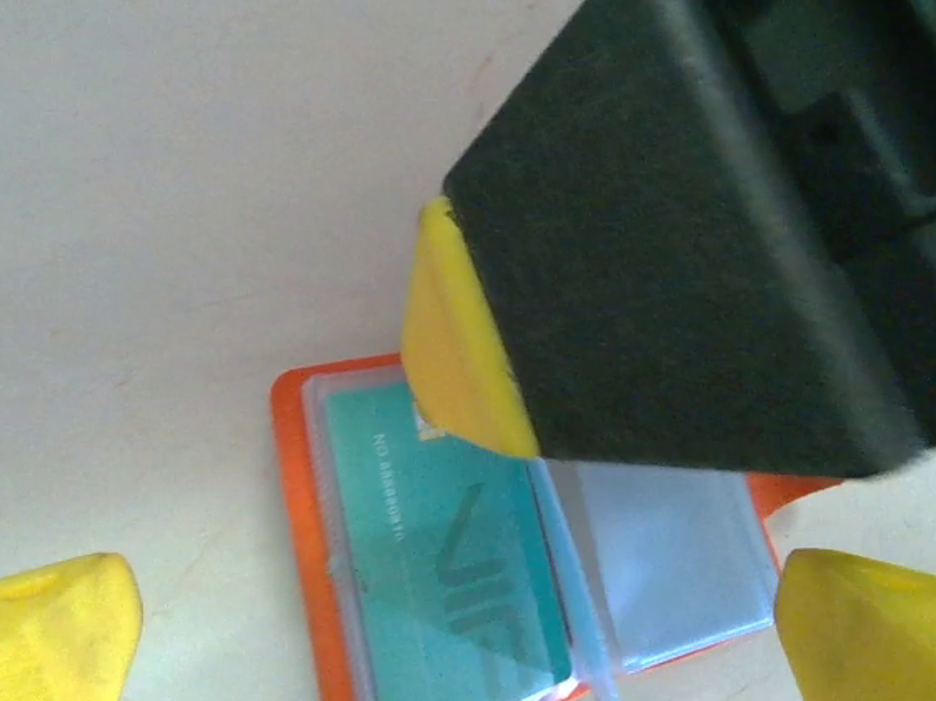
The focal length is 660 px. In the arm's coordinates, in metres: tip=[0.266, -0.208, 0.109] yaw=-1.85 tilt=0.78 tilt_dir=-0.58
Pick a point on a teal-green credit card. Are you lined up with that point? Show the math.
Teal-green credit card: at (462, 618)
Going straight down, the gripper lands at: (371, 566)
Error right in the picture ~ 0.024 m
Error up in the picture ~ -0.013 m
Picture right, in the arm's axes = (cos(yaw), sin(yaw)) = (cos(-1.85), sin(-1.85)) = (-0.276, -0.961)
Picture up, in the arm's axes = (-sin(yaw), cos(yaw)) = (0.961, -0.276)
Move = error right * picture right + error up * picture up = 0.024 * (-0.276, -0.961) + (-0.013) * (0.961, -0.276) = (-0.019, -0.019) m
Goal = tip + move = (0.266, -0.208) + (-0.019, -0.019) = (0.247, -0.227) m
Length of the move = sqrt((-0.019)**2 + (-0.019)**2) = 0.027 m
Lined up (within 0.02 m)? 0.027 >= 0.02, so no
